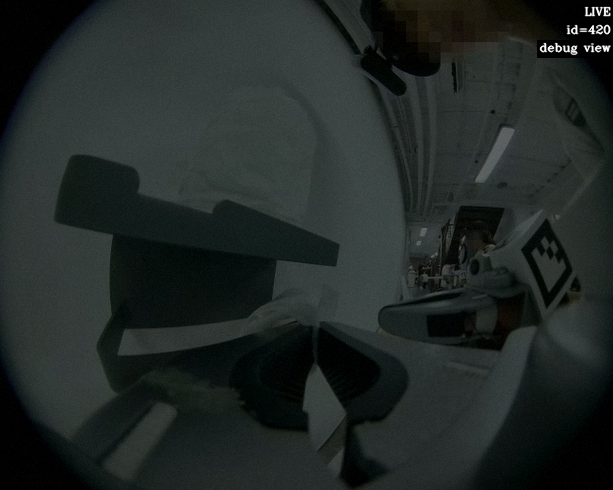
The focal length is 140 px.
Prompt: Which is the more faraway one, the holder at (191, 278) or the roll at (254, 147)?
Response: the holder

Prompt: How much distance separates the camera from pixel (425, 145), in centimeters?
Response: 125.9 cm

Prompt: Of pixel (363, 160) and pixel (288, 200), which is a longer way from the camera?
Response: pixel (363, 160)

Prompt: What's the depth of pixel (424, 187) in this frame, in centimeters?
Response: 199.6 cm

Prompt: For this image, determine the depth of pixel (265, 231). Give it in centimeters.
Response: 6.5 cm

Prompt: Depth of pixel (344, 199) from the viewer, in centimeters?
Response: 34.5 cm

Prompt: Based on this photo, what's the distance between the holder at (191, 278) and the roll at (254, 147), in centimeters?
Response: 12.1 cm

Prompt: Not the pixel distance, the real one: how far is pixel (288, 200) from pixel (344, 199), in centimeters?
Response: 29.7 cm

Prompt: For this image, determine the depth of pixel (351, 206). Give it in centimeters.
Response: 38.6 cm

